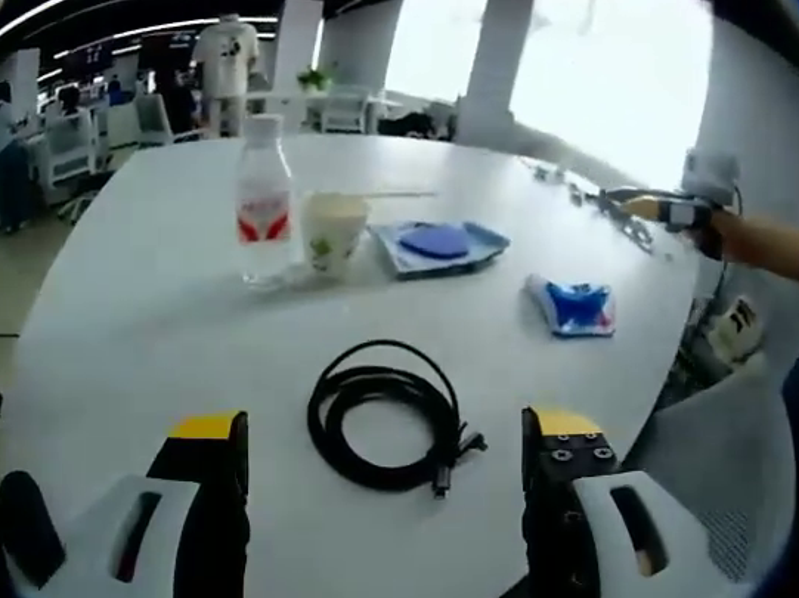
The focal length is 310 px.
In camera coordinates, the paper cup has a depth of 12.2 in.
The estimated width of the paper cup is 2.3 in.
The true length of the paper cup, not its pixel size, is 3.6 in.
